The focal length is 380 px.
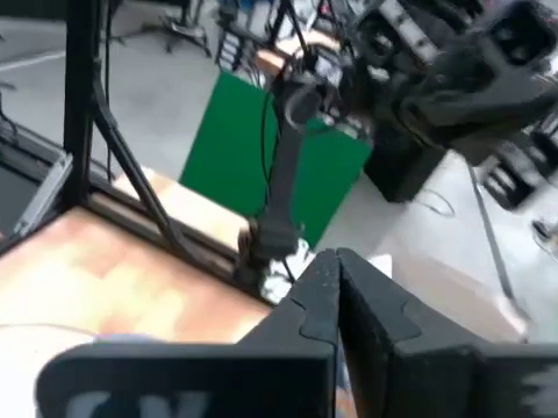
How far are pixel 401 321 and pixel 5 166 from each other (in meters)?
0.862

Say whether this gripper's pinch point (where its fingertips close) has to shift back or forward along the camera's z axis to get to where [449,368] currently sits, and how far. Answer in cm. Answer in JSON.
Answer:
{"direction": "back", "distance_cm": 6.7}

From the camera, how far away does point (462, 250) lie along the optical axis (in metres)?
2.714

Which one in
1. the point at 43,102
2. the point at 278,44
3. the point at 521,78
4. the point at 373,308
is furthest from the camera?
the point at 43,102

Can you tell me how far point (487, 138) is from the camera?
10.07 inches

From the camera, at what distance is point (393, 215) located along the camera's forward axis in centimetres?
273.1

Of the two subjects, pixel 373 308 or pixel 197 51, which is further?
pixel 197 51

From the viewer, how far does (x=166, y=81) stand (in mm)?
2944

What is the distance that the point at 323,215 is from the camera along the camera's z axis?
1.940 m

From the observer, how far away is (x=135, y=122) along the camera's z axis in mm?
2411

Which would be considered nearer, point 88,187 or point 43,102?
point 88,187

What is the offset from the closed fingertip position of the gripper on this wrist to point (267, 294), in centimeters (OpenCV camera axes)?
(-3.5, 14.1, 59.9)

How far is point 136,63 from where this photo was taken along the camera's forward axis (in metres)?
2.991

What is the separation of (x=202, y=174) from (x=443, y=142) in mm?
1791

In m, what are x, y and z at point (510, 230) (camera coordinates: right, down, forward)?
(2.078, 0.193, 3.265)

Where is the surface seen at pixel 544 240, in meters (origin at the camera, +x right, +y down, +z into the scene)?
(2.472, 0.298, 3.370)

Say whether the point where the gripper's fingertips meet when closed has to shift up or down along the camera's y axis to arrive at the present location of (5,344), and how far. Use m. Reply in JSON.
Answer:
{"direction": "down", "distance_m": 0.160}

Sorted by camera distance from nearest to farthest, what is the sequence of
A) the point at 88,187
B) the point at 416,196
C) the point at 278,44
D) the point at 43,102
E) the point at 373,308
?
the point at 373,308, the point at 88,187, the point at 278,44, the point at 43,102, the point at 416,196

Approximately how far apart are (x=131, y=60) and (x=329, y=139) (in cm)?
205.2

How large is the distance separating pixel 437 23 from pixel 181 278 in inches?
22.66

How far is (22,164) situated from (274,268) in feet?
1.713

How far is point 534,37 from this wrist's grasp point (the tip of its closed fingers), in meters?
0.255

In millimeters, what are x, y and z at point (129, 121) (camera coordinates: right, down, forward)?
(-934, -550, 2402)

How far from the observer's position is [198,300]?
0.663 m

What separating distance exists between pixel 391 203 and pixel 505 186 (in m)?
2.657

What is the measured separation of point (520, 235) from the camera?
3.256 m

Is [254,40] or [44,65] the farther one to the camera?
[44,65]
